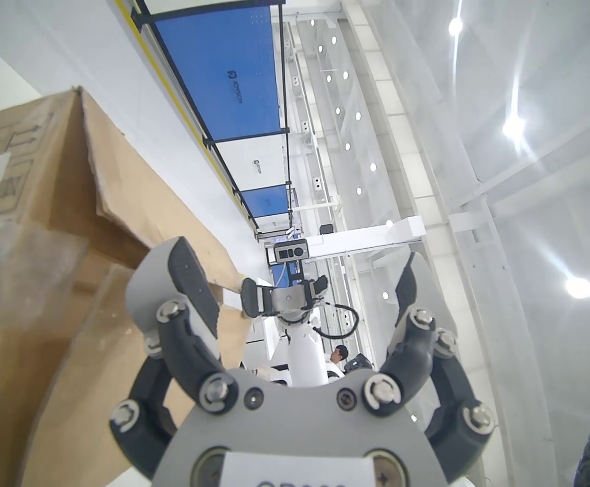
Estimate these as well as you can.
Q1. Which one's further back, the point at x=442, y=217 or the point at x=117, y=84?
A1. the point at x=442, y=217

Q2. Which one's further back, the point at x=175, y=44 or the point at x=392, y=85?
A2. the point at x=392, y=85

Q3. Which one's further back, the point at x=159, y=410 or the point at x=398, y=144?
A3. the point at x=398, y=144

Q4. How far away does the point at x=247, y=394 sit from the point where this was shot? Report lengths in meters.
A4. ~0.06 m

Q5. Give me the direct distance from the point at x=247, y=394 to the point at x=159, y=410. Report lengths in meters.
A5. ~0.03 m

